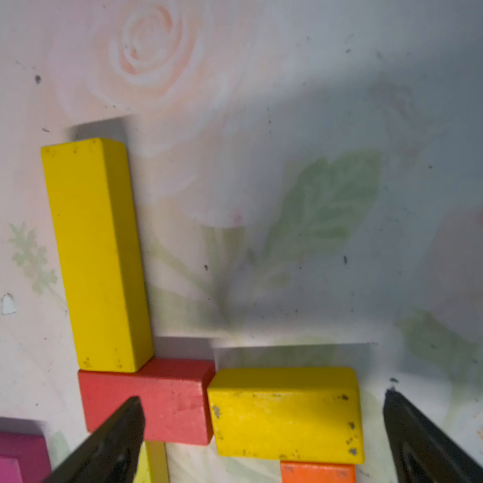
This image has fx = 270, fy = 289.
**whats the distance gripper tips -> the red block at column 168, row 384
Give it in inches.**
1.6 inches

**Move the end effector until it points at the short yellow block at column 152, row 460 — how far in each direction, sideways and vertical in inches?**
Left 1.9 inches, then down 2.1 inches

**what's the forward distance to the short yellow block at column 152, row 460 from the fingertips along the tool axis
Give it in inches.**
0.4 inches

